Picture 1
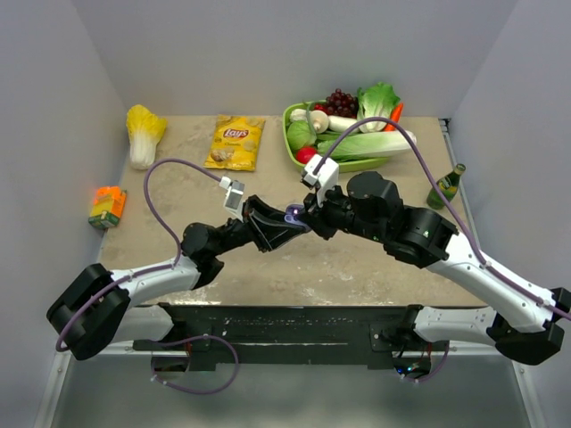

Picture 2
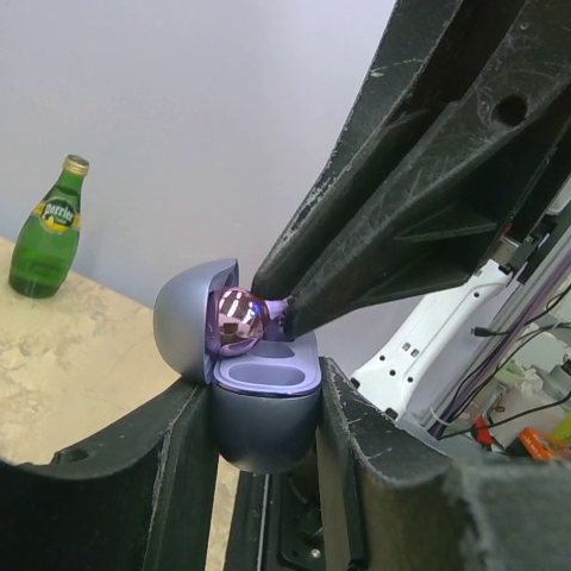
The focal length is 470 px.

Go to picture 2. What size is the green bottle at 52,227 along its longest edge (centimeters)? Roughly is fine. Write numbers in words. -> Nineteen centimetres.
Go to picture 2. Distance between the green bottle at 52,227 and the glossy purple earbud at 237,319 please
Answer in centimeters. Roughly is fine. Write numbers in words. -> Fifty-two centimetres.
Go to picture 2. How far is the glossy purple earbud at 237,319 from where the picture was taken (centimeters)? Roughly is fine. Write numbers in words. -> Twelve centimetres.
